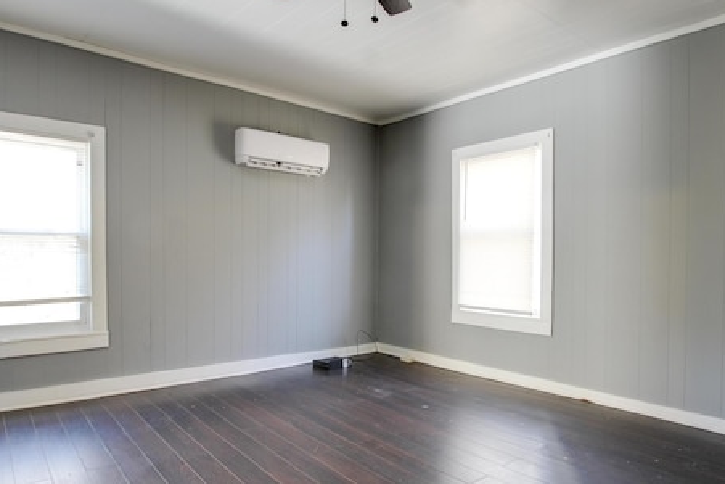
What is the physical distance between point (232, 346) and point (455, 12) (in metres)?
3.38

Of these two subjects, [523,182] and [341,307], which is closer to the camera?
[523,182]

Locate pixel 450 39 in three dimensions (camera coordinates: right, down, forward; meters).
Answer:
(0.66, -1.48, 3.53)

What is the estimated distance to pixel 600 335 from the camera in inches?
141

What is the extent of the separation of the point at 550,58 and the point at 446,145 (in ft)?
4.46

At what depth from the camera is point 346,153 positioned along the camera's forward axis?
542 cm

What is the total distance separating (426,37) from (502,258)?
2014mm

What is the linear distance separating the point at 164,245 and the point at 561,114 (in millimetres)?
3551

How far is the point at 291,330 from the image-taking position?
488cm

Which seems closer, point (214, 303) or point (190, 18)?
point (190, 18)

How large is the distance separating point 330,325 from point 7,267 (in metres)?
2.89

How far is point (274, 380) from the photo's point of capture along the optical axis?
4.27 meters

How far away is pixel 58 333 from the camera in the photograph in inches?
144

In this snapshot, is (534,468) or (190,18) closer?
(534,468)

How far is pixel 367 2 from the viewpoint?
310 cm

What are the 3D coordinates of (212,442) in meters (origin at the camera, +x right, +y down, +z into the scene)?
(-0.91, 1.23, 2.82)

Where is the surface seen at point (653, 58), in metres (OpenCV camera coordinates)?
(2.10, -1.31, 3.38)

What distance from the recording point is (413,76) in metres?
4.28

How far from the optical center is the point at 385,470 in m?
2.44

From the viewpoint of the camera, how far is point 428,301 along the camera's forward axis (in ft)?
16.4

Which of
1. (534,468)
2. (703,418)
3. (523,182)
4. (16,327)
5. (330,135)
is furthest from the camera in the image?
(330,135)

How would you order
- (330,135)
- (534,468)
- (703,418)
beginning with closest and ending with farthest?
(534,468) < (703,418) < (330,135)

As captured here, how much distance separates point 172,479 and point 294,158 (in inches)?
123
